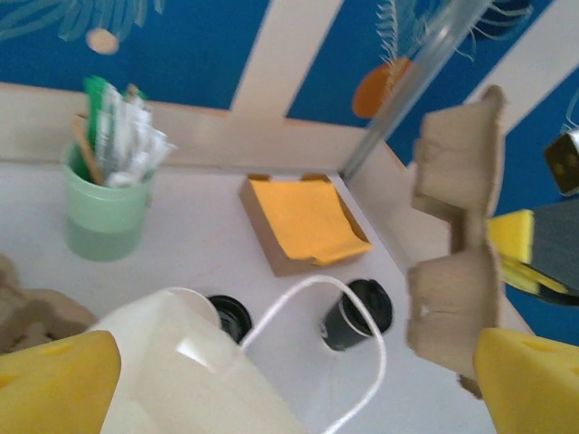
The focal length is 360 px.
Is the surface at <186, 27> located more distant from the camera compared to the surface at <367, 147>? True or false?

False

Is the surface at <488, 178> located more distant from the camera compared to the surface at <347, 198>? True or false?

False

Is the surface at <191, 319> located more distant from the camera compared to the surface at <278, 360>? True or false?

False

